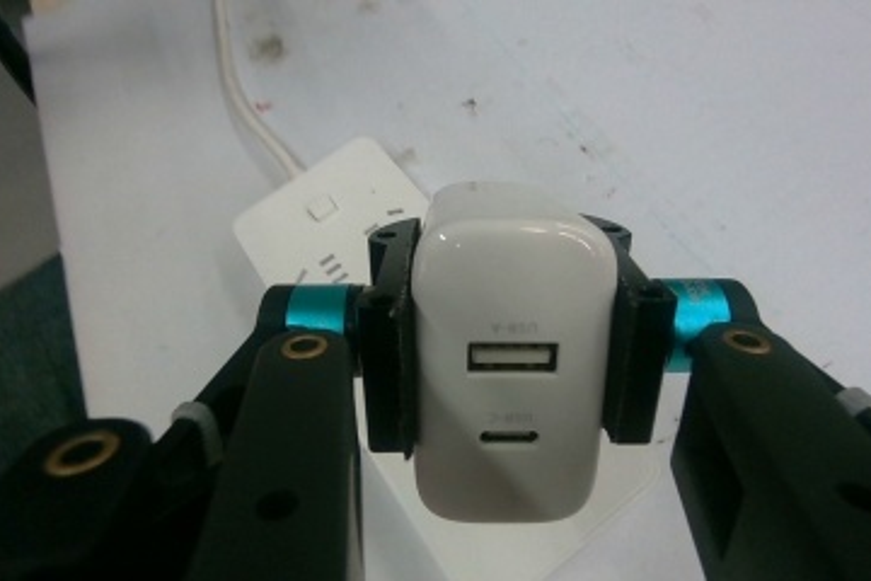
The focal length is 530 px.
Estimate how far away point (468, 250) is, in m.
0.085
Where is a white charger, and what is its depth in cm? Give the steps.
Location: (514, 260)
Edge pixels: (419, 352), (606, 352)
Size in pixels = 606 - 419 = 187 px
Real size ≈ 3.2 cm
Distance from the camera = focal length · real size / size in pixels = 530 · 3.2 / 187 = 9.1 cm
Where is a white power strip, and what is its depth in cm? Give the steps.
Location: (303, 231)
Edge pixels: (261, 277), (408, 179)
Size in pixels = √((408 - 261)² + (277 - 179)²) = 177 px
Real size ≈ 8.5 cm
Distance from the camera = focal length · real size / size in pixels = 530 · 8.5 / 177 = 25.5 cm
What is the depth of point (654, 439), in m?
0.220
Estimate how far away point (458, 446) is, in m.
0.096
